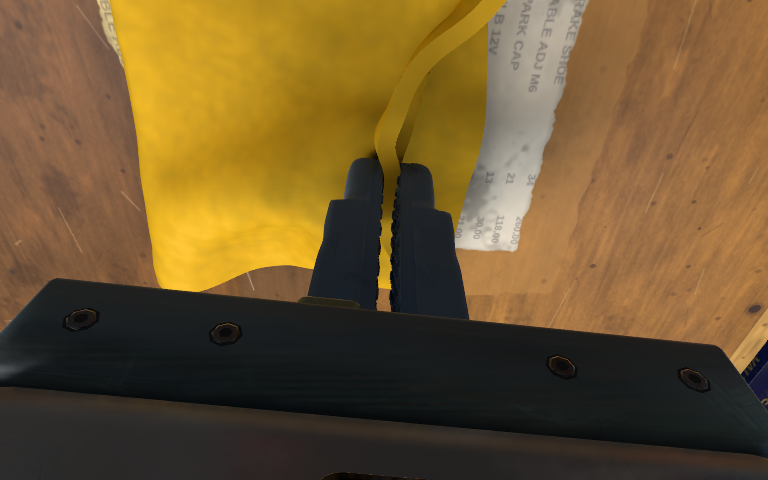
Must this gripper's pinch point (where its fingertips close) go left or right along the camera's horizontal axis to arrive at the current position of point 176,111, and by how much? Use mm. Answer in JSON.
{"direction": "left", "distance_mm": 81}

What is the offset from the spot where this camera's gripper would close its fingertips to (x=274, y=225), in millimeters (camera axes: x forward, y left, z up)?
(20, 43, -12)

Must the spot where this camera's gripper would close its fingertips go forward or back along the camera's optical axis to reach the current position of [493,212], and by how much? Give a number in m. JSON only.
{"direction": "forward", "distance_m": 0.058}

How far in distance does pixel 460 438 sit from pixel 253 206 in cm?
13.0

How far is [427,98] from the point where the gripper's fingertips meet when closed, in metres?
0.042

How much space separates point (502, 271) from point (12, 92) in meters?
0.227

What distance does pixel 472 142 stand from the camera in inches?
7.39

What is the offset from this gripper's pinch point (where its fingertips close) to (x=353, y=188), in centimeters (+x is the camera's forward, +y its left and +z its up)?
(-2.4, 1.0, -0.3)

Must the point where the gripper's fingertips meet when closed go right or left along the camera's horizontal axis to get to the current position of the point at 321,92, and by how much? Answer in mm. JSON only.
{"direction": "left", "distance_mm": 23}

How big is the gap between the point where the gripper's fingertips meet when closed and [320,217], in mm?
26

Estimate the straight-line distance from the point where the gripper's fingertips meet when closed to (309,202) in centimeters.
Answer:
2.8

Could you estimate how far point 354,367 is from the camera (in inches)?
2.69

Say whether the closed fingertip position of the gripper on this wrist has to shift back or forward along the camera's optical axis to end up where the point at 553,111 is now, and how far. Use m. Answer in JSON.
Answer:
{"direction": "forward", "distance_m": 0.028}

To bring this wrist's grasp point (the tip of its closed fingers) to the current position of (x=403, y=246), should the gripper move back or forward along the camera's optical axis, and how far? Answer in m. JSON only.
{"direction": "back", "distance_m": 0.045}

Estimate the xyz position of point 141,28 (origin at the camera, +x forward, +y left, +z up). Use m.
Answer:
(0.164, 0.083, 0.072)

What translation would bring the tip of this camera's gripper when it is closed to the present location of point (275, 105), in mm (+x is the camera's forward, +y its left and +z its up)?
(12, 41, 31)

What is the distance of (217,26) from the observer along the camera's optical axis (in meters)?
0.165

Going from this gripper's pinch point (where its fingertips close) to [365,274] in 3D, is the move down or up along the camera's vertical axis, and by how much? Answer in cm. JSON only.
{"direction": "down", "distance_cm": 2.5}

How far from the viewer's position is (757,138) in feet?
0.638

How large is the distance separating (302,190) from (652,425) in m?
0.126
